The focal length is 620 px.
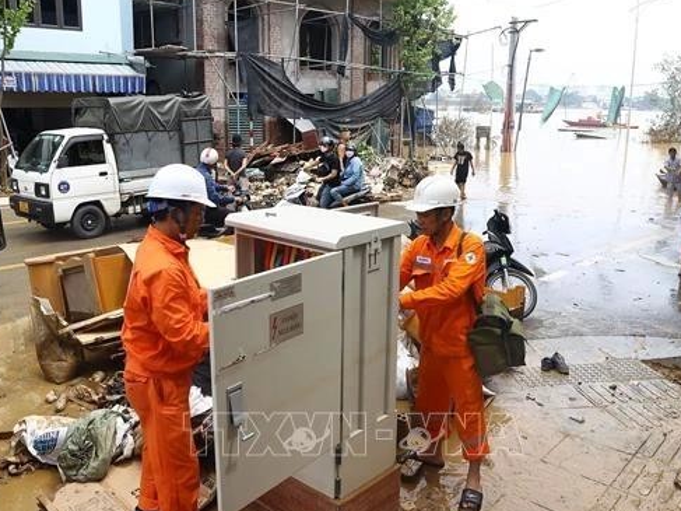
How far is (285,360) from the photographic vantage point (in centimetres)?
249

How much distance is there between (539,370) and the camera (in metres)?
5.46

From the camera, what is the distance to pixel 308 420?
2.69 metres

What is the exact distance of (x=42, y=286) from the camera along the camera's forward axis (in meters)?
5.40

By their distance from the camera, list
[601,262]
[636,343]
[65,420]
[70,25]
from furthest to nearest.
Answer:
[70,25] > [601,262] > [636,343] > [65,420]

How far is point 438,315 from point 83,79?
15252mm

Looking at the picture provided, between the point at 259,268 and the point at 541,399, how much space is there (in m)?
2.76

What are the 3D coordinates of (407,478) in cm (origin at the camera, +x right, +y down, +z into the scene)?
(41, 135, 377)

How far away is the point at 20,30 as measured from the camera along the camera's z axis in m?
14.7

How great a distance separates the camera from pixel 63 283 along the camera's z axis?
5.44m

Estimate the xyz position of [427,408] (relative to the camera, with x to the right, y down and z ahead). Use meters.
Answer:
(0.53, 0.94, 3.79)

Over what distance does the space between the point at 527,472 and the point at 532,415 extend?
806 millimetres

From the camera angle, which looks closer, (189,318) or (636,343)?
(189,318)

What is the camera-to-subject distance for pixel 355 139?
1962cm

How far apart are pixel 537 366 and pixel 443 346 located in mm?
2473

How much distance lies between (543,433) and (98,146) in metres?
8.98

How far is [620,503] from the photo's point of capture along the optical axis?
354 cm

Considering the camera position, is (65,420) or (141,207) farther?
(141,207)

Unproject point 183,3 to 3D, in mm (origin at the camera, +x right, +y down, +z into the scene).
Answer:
(-4477, -7209, 17715)

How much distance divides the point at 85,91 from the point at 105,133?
6.22m

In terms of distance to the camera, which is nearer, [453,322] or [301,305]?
[301,305]

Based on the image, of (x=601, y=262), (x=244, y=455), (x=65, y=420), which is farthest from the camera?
(x=601, y=262)

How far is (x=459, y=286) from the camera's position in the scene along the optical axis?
326 centimetres
